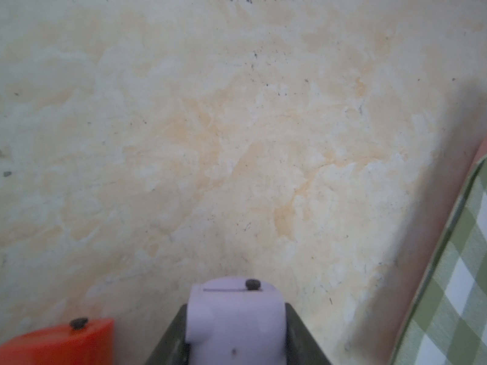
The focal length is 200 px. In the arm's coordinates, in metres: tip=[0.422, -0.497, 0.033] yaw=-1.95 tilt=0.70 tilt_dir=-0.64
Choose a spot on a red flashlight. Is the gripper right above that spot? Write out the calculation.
Red flashlight: at (57, 344)
Going straight down, the gripper lands at: (230, 309)
Gap right in the image ≈ -0.067 m
Gap up in the image ≈ -0.005 m
Image right, in the arm's axes = (cos(yaw), sin(yaw)) = (cos(-1.95), sin(-1.95)) = (-0.370, -0.929)
Image up, in the arm's axes = (-sin(yaw), cos(yaw)) = (0.929, -0.370)
Move = gap right × image right + gap up × image up = -0.067 × (-0.370, -0.929) + (-0.005) × (0.929, -0.370) = (0.020, 0.064) m
Goal = tip + move = (0.422, -0.497) + (0.020, 0.064) = (0.442, -0.433) m
Length of the move = √(0.020² + 0.064²) = 0.067 m
Lined up (within 0.02 m)? 0.067 ≥ 0.02, so no
